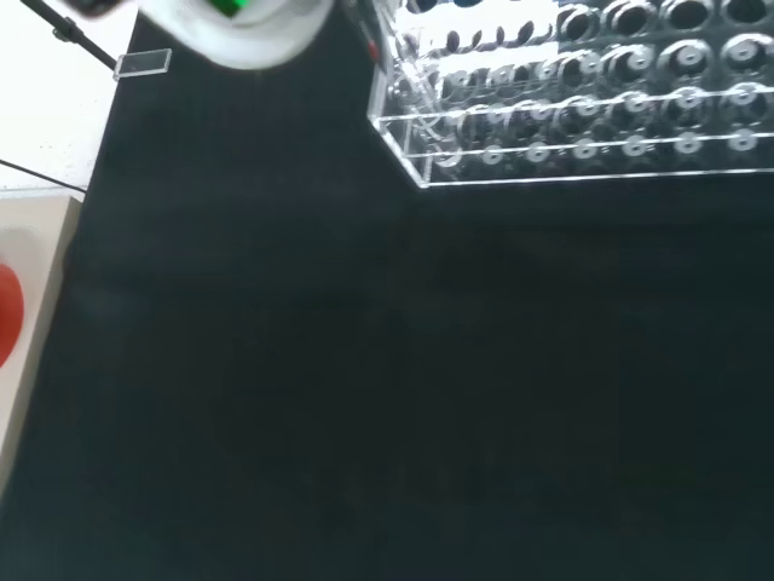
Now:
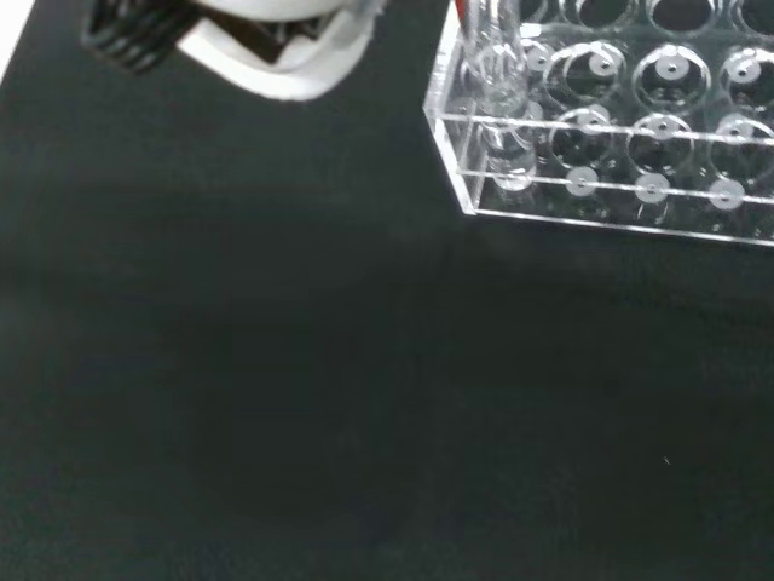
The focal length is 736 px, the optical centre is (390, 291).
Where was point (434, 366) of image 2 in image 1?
[408, 290]
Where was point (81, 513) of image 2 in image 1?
[187, 421]
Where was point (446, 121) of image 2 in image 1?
[384, 123]
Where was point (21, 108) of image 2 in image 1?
[117, 163]
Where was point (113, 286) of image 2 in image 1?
[192, 272]
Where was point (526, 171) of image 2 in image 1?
[454, 152]
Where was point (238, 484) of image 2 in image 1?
[287, 385]
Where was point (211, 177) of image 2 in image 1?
[250, 190]
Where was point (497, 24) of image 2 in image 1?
[401, 61]
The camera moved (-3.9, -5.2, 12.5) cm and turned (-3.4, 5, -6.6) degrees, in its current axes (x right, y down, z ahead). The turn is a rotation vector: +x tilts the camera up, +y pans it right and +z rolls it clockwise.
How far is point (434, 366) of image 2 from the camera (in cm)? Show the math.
Same point in image 1: (408, 290)
Lens distortion: small
With the camera's turn undone = (408, 290) rotated by (3.4, -5, 6.6) degrees = (346, 245)
Disparity in y = 245 - 366 = -121 px
Pixels from centre = 245 - 291 = -46 px
Depth = (focal length * move down - pixels from centre * move ahead) / disparity = (736 * (-5.2) - (-46) * 12.5) / (-121) = (-3827.2 - (-575)) / (-121) = -3252.2 / (-121) = 26.9 cm
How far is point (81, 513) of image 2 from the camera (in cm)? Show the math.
Same point in image 1: (187, 421)
Lens distortion: small
With the camera's turn undone = (187, 421) rotated by (3.4, -5, 6.6) degrees = (106, 351)
Disparity in y = 351 - 513 = -162 px
Pixels from centre = 351 - 291 = 60 px
Depth = (focal length * move down - pixels from centre * move ahead) / disparity = (736 * (-5.2) - 60 * 12.5) / (-162) = (-3827.2 - 750) / (-162) = -4577.2 / (-162) = 28.3 cm
